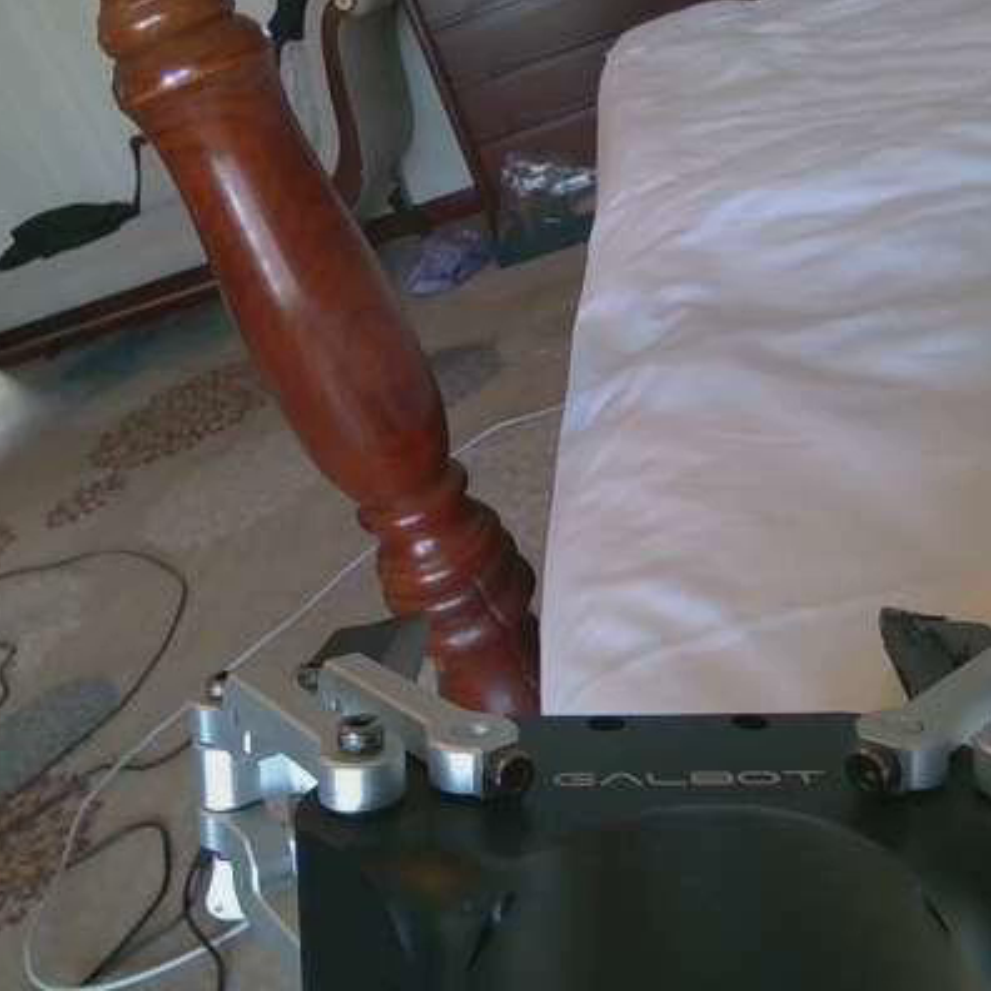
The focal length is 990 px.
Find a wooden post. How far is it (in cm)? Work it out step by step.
Pixel: (276, 266)
Endpoints: (211, 267), (339, 198)
Apparent size = sqrt((339 - 211)**2 + (267 - 198)**2) = 145 px
Actual size ~ 8.2 cm
Distance from the camera = focal length * actual size / apparent size = 990 * 8.2 / 145 = 56.0 cm
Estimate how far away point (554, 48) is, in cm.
294.1
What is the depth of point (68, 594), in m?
1.950
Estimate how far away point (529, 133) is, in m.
3.047
